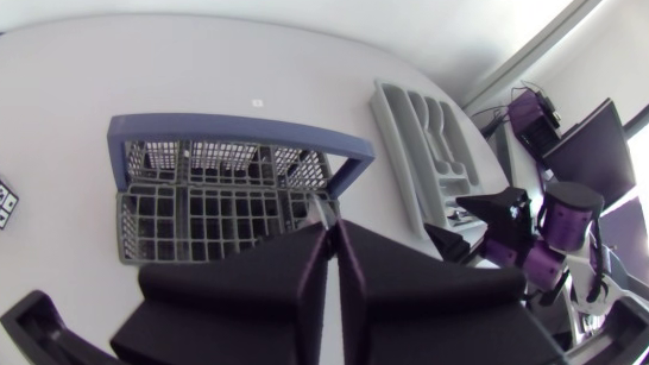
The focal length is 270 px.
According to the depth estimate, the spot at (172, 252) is 19.6 centimeters from the camera.
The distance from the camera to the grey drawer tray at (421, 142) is 55.2 centimeters.
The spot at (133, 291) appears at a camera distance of 24.8 centimeters.
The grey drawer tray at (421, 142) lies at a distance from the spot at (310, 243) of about 53.2 centimeters.
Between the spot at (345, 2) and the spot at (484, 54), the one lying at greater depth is the spot at (484, 54).
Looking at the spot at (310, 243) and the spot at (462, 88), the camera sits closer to the spot at (310, 243).
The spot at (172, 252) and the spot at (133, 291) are 13.9 centimeters apart.
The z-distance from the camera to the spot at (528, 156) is 107.9 centimeters.
